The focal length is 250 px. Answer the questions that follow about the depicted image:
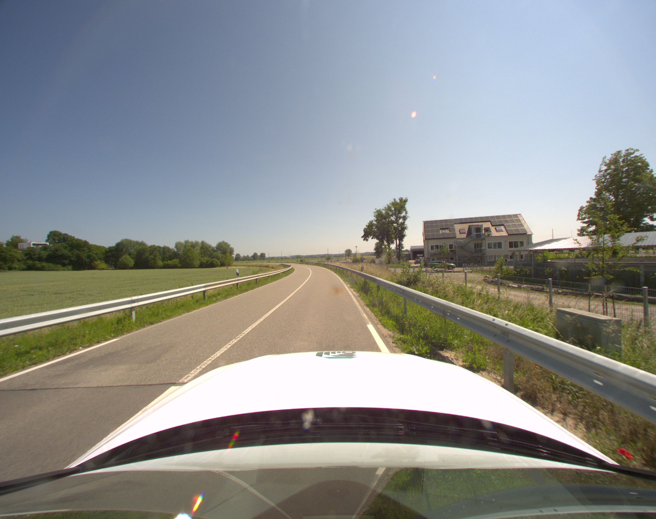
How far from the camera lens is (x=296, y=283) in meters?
18.1

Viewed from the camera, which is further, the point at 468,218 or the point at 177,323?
the point at 468,218

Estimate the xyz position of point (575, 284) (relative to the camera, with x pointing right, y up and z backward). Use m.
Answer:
(17.21, -1.86, -17.38)

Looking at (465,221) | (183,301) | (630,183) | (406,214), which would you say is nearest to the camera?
(183,301)

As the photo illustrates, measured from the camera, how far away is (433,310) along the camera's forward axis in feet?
15.5

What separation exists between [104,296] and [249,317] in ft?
78.8

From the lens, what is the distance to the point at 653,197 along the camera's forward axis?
2869 cm

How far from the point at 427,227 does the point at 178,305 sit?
54508 mm

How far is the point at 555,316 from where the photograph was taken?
4512 mm

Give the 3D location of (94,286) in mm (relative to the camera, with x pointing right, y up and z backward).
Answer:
(-31517, -3754, -32528)

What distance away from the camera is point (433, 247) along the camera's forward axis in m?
50.6

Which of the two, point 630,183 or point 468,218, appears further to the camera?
point 468,218

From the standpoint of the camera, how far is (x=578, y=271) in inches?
680

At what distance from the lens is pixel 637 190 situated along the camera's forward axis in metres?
29.7

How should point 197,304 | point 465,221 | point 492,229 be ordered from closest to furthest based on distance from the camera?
point 197,304
point 492,229
point 465,221

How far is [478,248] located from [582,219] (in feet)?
58.5

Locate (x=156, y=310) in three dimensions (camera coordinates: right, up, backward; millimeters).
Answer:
(-6848, -2009, -9514)

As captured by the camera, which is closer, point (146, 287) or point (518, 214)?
point (146, 287)

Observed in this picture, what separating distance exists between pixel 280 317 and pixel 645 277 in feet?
65.2

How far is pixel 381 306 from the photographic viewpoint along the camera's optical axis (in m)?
7.77

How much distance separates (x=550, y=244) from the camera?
1955 centimetres

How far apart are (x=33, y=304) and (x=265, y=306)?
22961 millimetres

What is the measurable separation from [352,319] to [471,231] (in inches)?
2124
